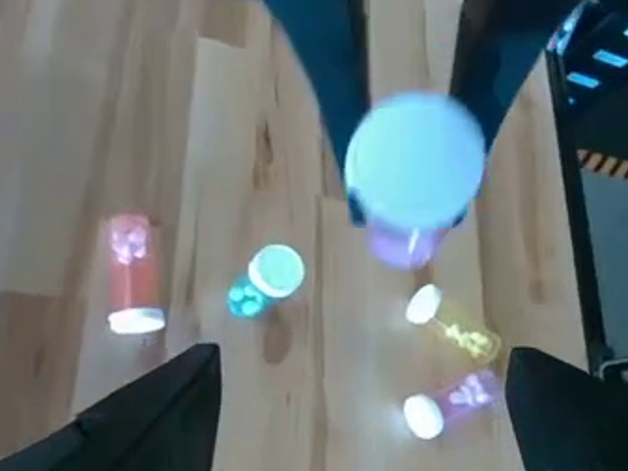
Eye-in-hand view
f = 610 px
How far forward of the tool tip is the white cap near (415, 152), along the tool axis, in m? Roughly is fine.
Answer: 0.02 m.
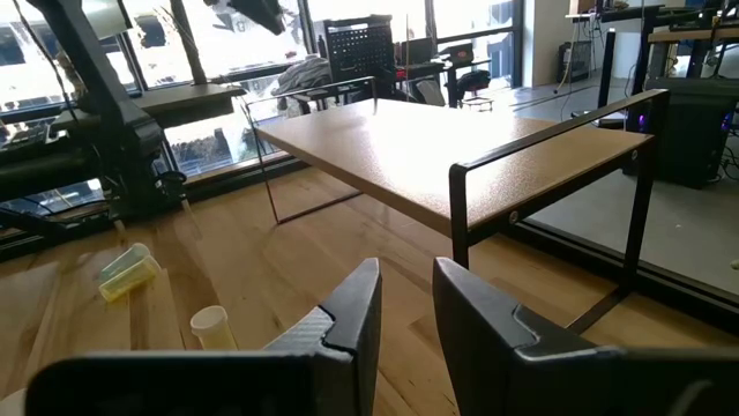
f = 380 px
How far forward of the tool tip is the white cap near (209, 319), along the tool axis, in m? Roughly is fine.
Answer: 0.14 m.
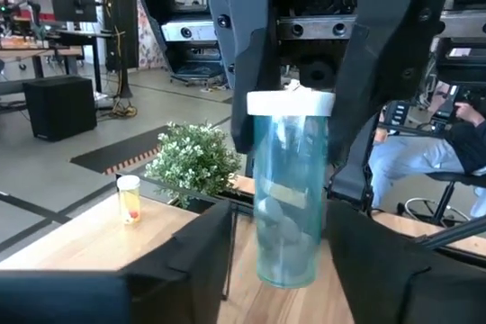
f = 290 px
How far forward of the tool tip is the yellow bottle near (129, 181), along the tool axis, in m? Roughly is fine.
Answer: 0.25 m.
